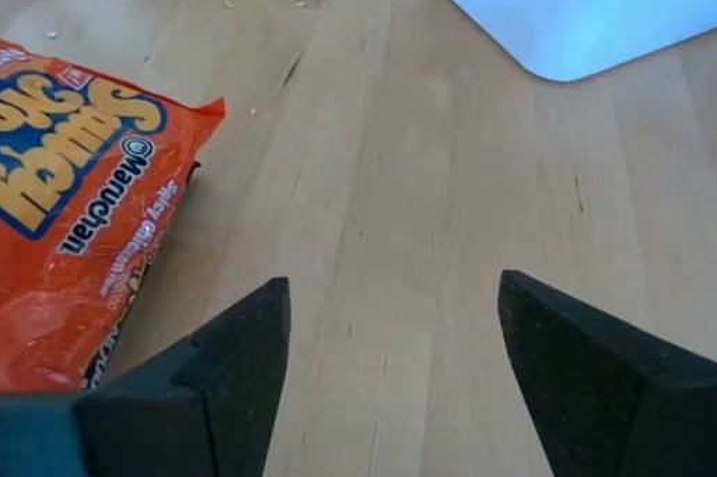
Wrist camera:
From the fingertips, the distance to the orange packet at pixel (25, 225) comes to 11 cm.
